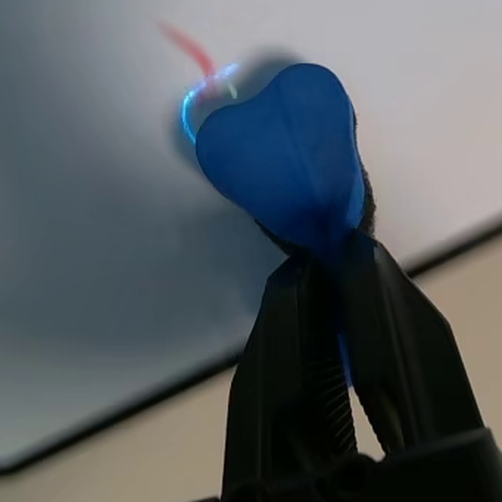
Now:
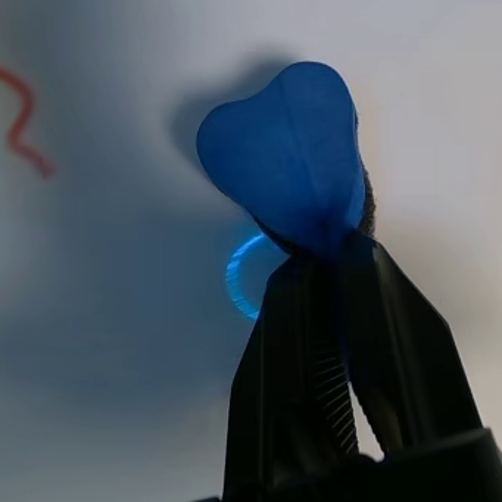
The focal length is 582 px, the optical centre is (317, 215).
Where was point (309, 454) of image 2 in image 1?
on the gripper
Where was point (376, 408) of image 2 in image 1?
on the gripper
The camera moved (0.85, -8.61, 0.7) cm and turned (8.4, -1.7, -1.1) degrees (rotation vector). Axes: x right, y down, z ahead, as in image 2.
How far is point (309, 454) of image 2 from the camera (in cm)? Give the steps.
Same point in image 1: it moves with the camera, so can't triangulate
Depth by eye ≈ 8.6 cm
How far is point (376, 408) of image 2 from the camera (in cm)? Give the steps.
Same point in image 1: it moves with the camera, so can't triangulate
Depth by eye ≈ 8.7 cm
